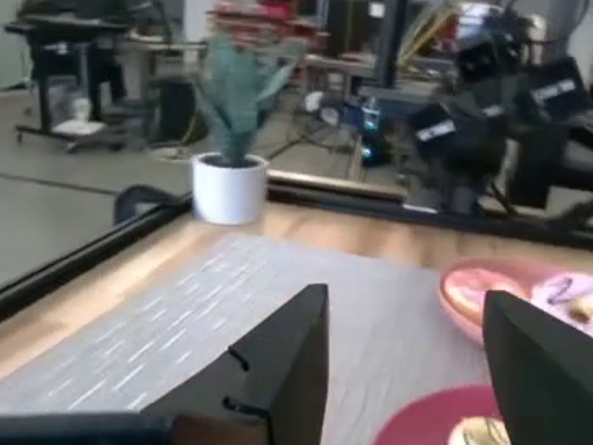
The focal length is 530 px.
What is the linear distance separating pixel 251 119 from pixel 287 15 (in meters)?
3.754

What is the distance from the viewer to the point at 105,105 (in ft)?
13.854

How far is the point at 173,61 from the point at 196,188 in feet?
11.217

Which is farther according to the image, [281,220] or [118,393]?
[281,220]

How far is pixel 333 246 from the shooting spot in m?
0.656

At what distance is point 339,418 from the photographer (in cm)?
35.3

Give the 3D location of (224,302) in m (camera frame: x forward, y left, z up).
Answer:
(0.485, 0.063, -0.071)

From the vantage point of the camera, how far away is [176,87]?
389.0cm

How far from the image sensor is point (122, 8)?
417.8cm

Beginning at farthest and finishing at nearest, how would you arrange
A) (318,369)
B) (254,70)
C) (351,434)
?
(254,70)
(351,434)
(318,369)

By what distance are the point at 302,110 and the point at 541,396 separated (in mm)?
4194

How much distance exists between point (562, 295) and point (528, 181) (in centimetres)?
47.5

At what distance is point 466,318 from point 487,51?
0.285 m

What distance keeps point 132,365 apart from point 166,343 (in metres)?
0.034

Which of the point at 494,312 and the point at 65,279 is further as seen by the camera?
the point at 65,279

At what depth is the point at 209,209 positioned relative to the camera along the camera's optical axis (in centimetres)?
70.5

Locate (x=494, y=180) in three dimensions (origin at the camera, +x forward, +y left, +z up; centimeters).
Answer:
(70.7, -27.6, 5.9)

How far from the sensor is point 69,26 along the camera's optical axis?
3.822 meters

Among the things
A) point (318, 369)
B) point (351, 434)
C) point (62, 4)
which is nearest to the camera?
point (318, 369)

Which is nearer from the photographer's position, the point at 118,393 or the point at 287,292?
the point at 118,393

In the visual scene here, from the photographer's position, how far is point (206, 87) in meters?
0.652

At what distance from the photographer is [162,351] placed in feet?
1.371

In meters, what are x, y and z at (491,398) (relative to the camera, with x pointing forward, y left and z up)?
(0.351, -0.135, -0.122)
